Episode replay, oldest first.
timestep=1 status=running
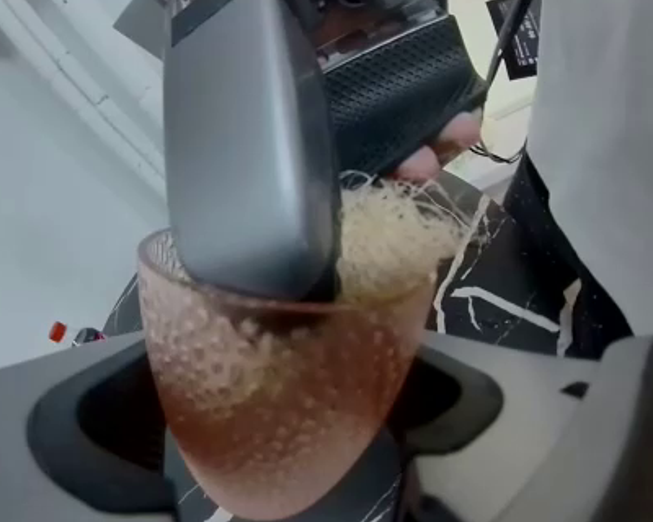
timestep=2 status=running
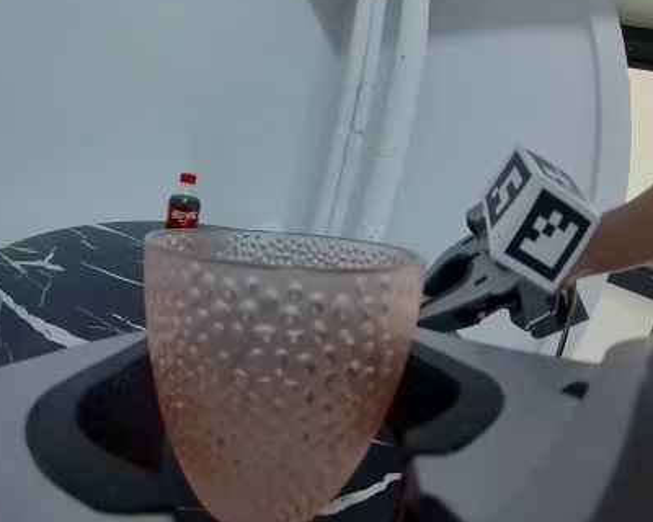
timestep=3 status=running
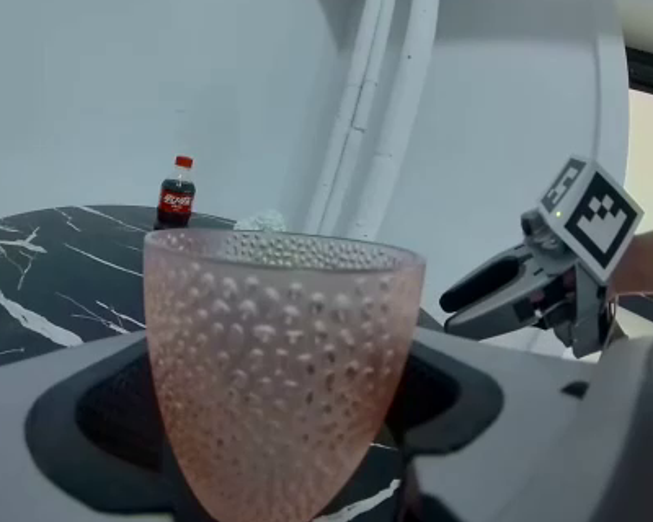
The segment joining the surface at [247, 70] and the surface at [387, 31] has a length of 51 cm.
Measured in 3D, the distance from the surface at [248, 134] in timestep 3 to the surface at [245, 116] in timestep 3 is 7 cm.
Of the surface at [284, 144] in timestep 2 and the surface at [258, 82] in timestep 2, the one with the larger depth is the surface at [284, 144] in timestep 2.
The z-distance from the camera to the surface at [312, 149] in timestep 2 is 106 cm.
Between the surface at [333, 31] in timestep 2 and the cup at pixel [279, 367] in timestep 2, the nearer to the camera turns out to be the cup at pixel [279, 367] in timestep 2.
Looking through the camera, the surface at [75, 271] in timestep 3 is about 21 cm away.
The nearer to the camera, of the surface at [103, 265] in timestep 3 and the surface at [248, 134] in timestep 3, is the surface at [103, 265] in timestep 3.
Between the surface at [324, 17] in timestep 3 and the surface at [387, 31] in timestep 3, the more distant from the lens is the surface at [324, 17] in timestep 3.
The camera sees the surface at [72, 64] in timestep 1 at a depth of 26 cm.
